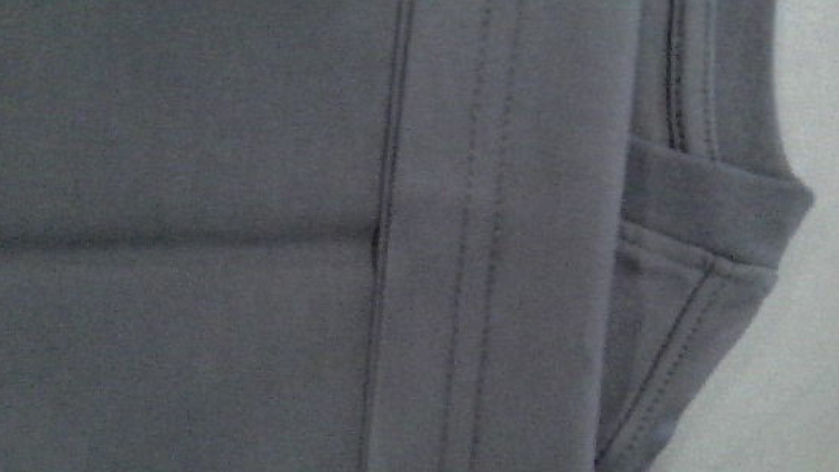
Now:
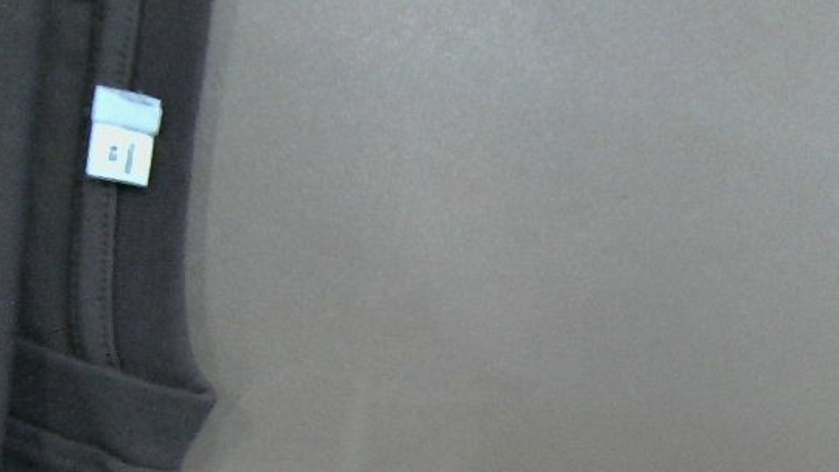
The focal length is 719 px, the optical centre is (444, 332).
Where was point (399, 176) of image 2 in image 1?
out of view
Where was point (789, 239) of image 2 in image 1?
out of view
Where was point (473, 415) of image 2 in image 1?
out of view
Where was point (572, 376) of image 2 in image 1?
out of view
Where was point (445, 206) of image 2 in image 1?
out of view
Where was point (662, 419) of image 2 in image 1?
out of view
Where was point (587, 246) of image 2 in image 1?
out of view
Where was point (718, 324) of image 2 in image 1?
out of view
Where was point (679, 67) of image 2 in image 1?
out of view
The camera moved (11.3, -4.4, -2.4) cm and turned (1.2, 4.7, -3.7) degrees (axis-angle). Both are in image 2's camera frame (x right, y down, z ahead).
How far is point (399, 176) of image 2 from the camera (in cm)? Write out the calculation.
In image 1: out of view, so can't triangulate
Depth ≈ 19.3 cm
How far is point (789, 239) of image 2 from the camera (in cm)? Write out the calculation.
In image 1: out of view, so can't triangulate
Depth ≈ 22.5 cm
